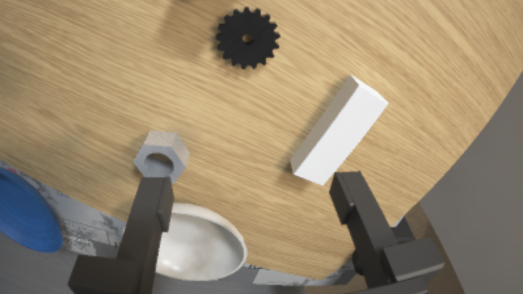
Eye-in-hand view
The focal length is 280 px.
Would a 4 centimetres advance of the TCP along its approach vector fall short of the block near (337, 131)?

yes

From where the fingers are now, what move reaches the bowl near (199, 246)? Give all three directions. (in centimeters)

4.2 left, 19.8 down, 11.0 forward

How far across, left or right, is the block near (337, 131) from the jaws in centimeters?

7.2 right

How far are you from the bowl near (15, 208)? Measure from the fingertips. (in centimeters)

36.7

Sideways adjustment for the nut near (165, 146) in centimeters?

5.6 left

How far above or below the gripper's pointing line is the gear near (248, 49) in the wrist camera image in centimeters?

2.5 up

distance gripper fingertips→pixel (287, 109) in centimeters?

11.8

